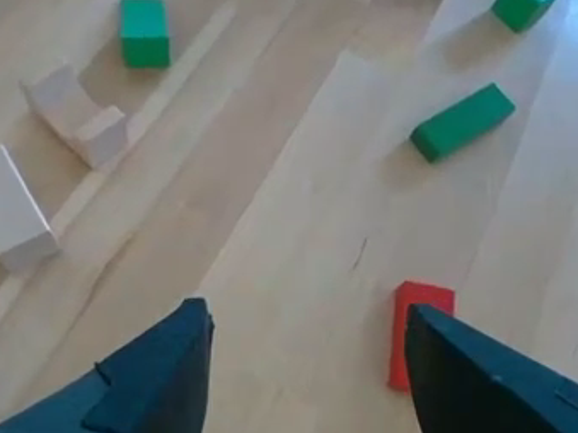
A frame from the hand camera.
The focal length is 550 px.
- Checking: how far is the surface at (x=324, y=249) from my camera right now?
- 338 millimetres
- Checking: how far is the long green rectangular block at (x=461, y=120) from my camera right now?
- 385 millimetres
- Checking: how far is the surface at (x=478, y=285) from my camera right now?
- 345 millimetres
